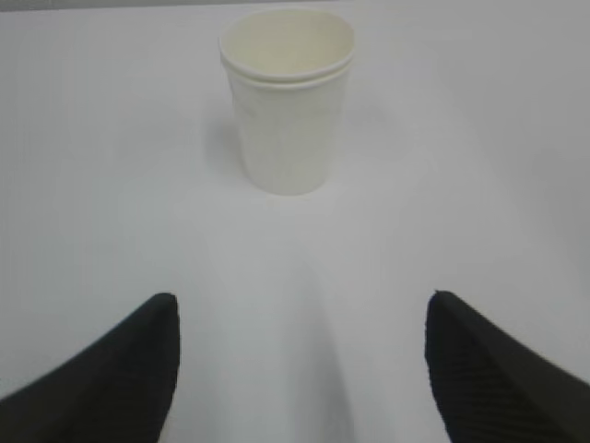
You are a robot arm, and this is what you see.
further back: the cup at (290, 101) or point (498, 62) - point (498, 62)
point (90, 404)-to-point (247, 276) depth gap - 155 mm
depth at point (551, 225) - 257 mm
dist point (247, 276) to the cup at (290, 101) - 89 mm
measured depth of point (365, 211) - 262 mm
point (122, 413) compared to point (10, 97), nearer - point (122, 413)
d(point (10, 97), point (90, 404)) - 329 mm
